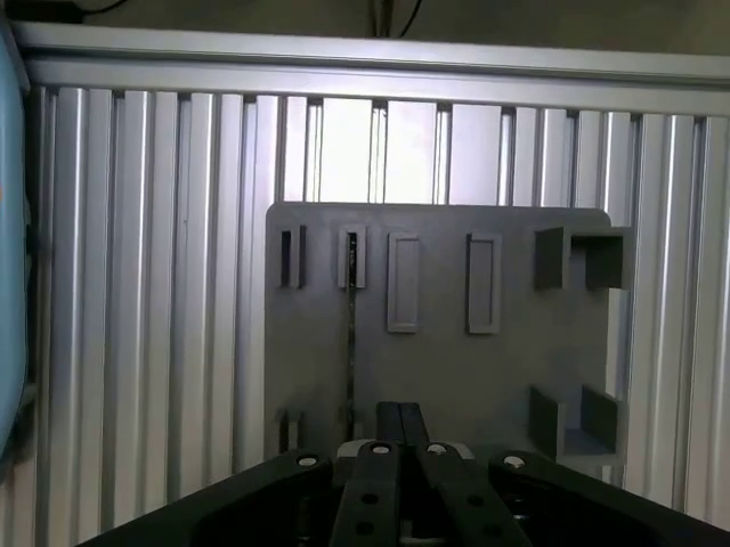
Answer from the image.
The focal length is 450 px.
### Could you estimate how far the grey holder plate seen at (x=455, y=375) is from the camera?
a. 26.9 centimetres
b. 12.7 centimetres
a

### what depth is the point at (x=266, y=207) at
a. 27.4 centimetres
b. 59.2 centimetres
a

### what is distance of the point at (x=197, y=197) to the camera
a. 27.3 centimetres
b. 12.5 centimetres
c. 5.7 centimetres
a

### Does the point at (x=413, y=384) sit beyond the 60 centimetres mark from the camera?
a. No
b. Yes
a

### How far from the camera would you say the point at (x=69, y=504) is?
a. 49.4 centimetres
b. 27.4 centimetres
b

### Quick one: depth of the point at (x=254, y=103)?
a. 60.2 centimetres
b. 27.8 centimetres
b

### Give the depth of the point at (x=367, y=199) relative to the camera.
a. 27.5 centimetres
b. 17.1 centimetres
a

